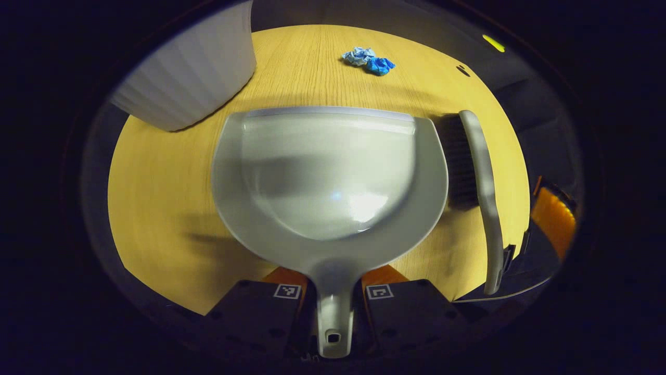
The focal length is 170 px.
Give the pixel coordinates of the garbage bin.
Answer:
(192, 73)

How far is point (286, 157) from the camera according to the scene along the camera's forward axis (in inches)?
5.75

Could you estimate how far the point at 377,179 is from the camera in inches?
5.92

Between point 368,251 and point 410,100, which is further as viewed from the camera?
point 410,100

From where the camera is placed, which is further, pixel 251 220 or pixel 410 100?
pixel 410 100

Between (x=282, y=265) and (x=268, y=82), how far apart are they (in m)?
0.229

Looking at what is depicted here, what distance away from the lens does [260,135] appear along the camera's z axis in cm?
14.3

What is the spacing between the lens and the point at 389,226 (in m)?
0.137

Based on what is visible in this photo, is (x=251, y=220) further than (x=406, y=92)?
No

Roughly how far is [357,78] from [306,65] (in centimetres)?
7.5

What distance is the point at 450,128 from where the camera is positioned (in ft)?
0.570

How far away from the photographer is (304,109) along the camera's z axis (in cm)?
14.2

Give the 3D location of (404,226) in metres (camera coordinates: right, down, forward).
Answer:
(0.061, 0.034, 0.129)

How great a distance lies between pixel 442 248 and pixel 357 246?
0.122m

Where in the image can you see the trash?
[366, 55]

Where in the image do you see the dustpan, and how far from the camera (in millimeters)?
(333, 177), 149 millimeters

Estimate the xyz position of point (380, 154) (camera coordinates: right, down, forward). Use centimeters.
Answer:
(4.6, -3.9, 15.1)

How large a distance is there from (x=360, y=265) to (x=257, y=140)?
0.499ft

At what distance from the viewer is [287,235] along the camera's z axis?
5.28 inches

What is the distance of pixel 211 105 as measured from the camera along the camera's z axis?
0.129 m
